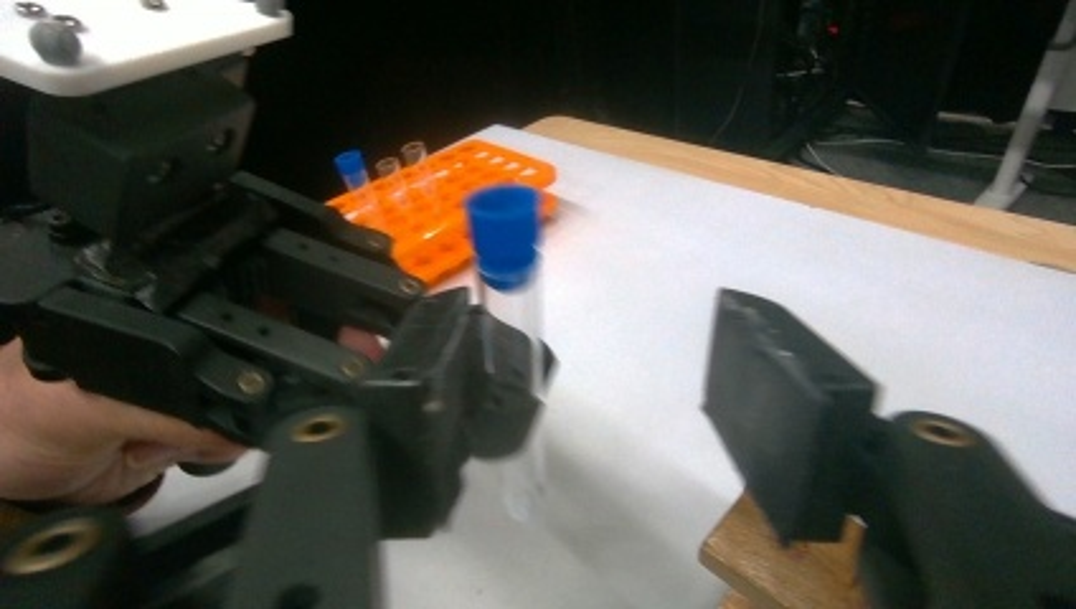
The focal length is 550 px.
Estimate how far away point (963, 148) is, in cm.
167.0
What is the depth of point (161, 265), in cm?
13.7
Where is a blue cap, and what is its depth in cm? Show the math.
Location: (503, 206)
Endpoints: (503, 186), (503, 288)
Size in pixels = 288 - 186 = 102 px
Real size ~ 2.1 cm
Depth = focal length * real size / size in pixels = 550 * 2.1 / 102 = 11.3 cm
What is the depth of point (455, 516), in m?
0.27
